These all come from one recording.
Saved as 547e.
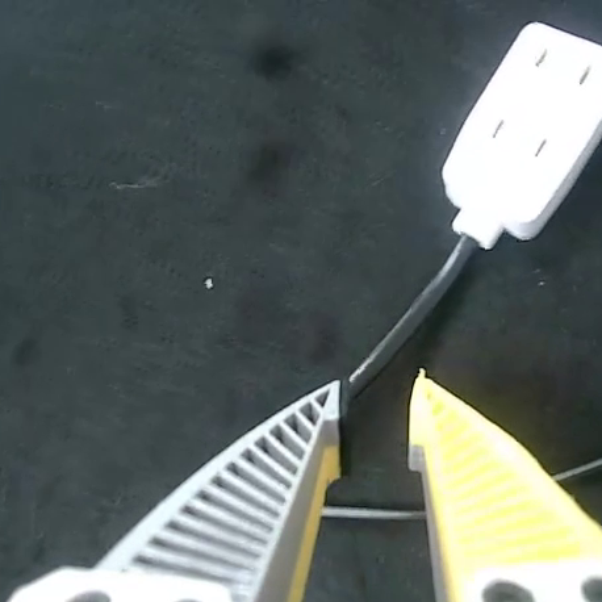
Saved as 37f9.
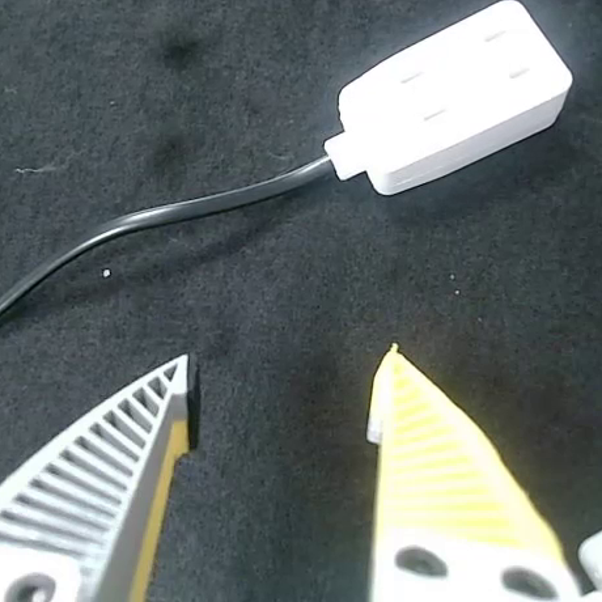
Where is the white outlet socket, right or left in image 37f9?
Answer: Right.
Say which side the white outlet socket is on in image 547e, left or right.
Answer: Right.
